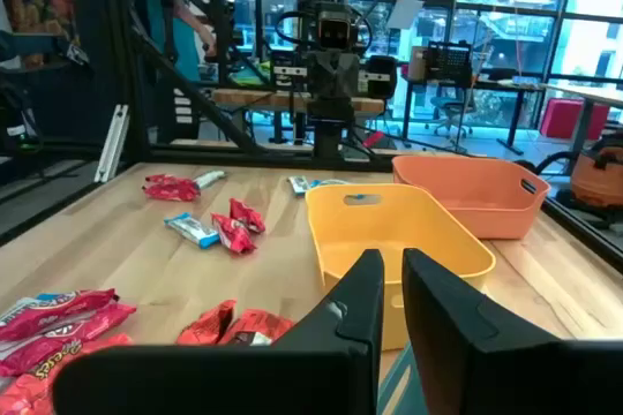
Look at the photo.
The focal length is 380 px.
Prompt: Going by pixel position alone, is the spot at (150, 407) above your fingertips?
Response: no

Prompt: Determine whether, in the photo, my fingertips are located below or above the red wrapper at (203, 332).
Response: above

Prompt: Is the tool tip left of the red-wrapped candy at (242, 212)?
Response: no

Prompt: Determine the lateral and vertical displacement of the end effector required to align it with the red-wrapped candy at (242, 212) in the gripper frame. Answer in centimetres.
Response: left by 17.0, then down by 12.5

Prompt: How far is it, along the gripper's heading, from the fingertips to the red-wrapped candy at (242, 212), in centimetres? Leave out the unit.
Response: 35.9

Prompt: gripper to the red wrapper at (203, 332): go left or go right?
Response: left

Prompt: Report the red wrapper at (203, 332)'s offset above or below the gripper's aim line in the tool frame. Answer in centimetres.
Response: down by 13.7

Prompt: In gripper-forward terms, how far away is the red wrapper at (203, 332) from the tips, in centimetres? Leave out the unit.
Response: 13.9

